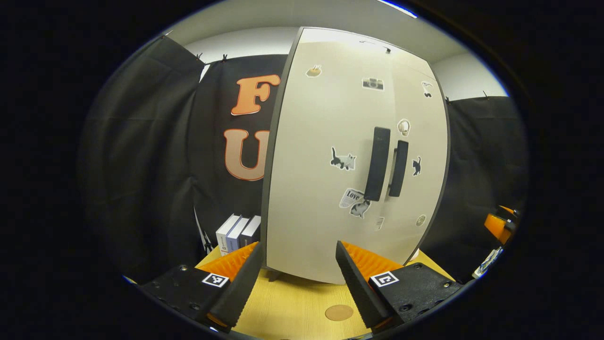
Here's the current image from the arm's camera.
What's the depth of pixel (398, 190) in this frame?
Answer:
Approx. 27 centimetres.
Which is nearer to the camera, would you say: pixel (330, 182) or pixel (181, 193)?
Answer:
Pixel (330, 182).
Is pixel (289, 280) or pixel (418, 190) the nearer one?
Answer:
Pixel (418, 190).
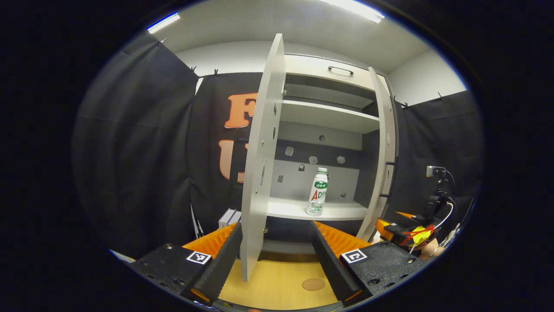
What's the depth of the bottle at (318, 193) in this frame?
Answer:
Approx. 45 centimetres.
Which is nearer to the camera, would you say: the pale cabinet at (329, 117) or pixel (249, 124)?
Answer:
The pale cabinet at (329, 117).
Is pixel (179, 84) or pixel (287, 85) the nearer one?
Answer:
Pixel (287, 85).
